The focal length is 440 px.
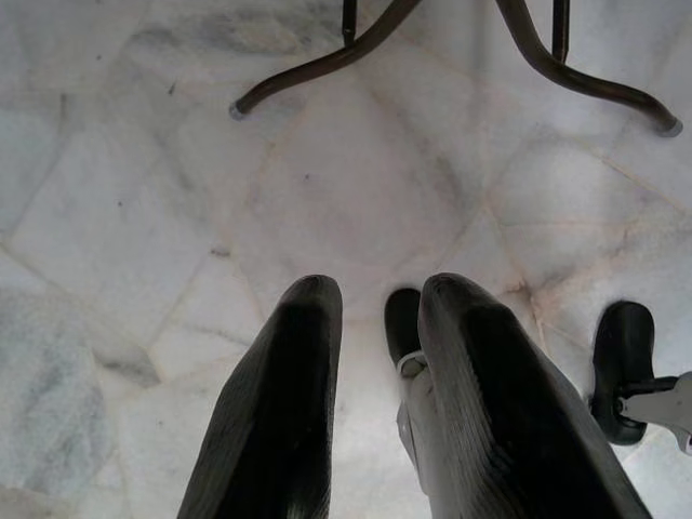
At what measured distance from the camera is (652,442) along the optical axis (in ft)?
1.94

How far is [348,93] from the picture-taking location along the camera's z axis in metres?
0.66

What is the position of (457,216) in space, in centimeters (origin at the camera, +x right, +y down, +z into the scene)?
(15.6, -6.1, 63.6)

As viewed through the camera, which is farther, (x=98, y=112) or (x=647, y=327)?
(x=98, y=112)

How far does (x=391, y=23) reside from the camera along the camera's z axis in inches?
17.60

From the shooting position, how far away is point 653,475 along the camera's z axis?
1.934ft

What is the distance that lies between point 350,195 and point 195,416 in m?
0.41

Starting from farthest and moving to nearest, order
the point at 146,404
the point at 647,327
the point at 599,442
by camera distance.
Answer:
1. the point at 146,404
2. the point at 647,327
3. the point at 599,442

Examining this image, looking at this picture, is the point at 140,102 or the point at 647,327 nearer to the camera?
the point at 647,327

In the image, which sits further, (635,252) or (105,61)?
(105,61)

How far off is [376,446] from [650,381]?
0.36 meters

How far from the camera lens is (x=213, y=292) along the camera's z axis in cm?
67.1

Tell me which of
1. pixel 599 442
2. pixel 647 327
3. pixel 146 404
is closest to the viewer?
pixel 599 442

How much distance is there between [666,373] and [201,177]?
723mm

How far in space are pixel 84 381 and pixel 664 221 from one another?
2.939 ft

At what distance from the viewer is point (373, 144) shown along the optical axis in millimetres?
650

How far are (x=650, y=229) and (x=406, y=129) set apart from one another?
371 millimetres

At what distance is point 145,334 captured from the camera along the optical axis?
68.2 centimetres

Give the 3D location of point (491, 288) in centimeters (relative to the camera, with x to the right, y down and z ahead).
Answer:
(20.2, 4.2, 62.8)

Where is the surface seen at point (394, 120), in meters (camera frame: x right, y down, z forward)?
(0.065, -0.205, 0.648)

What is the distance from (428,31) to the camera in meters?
0.65

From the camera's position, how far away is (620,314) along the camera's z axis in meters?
0.60

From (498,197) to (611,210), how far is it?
15.6 cm
